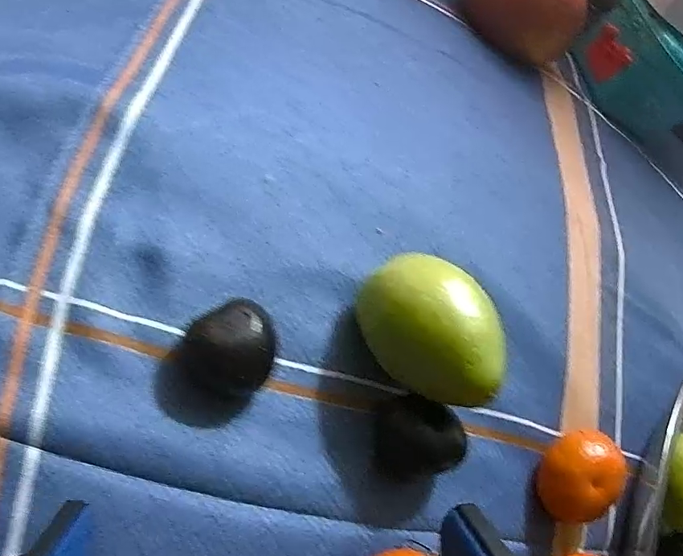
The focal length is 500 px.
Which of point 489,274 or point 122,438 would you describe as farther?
point 489,274

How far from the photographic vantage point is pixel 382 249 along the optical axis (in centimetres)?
17.4

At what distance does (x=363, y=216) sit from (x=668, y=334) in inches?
8.26

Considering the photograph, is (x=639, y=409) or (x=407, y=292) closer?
(x=407, y=292)

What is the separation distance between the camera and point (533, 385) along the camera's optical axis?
7.25 inches

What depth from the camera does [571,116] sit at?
0.273 metres

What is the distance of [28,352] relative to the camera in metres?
0.114

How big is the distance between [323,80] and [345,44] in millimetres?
30

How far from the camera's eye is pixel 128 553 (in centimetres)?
10.7

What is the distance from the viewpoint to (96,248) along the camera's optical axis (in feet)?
0.438

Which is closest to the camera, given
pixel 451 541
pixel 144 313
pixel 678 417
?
pixel 451 541

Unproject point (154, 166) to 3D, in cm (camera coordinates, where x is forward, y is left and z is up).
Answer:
(15.0, 5.9, 3.8)

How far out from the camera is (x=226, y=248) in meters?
0.151

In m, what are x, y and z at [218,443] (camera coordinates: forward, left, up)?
(0.128, 0.034, -0.046)

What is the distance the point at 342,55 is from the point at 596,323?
0.167m

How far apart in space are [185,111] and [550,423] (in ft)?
0.599

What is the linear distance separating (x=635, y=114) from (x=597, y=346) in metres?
0.200

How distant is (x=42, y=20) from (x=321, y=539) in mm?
218

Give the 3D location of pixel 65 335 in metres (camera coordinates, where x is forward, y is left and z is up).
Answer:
(0.121, 0.076, -0.014)

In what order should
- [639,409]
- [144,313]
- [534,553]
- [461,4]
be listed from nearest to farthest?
[144,313] < [534,553] < [639,409] < [461,4]

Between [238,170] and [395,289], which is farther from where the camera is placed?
[238,170]

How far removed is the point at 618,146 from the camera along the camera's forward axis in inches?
11.56

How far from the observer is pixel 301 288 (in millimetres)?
156
